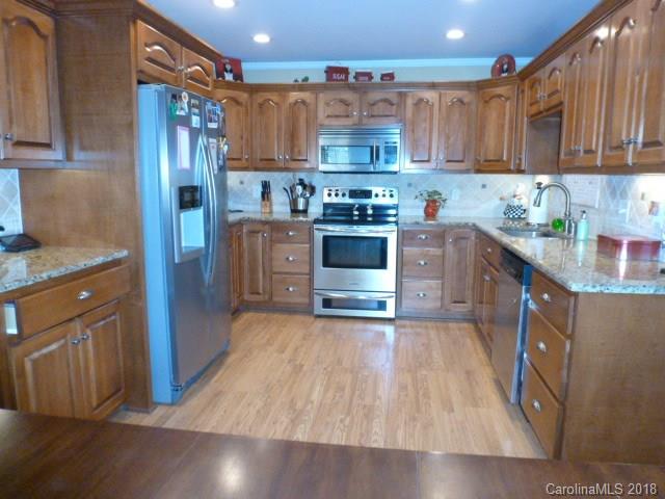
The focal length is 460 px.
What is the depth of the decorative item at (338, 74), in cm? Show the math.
Opposite edges: (324, 74), (349, 74)
Real size ≈ 23.9 cm
Size in pixels = 349 − 324 = 25 px
Depth = focal length × real size ÷ size in pixels = 460 × 23.9 ÷ 25 = 439.8 cm
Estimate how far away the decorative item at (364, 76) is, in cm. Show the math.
Opposite edges: (353, 76), (373, 76)
Real size ≈ 18.8 cm
Size in pixels = 373 − 353 = 20 px
Depth = focal length × real size ÷ size in pixels = 460 × 18.8 ÷ 20 = 432.4 cm
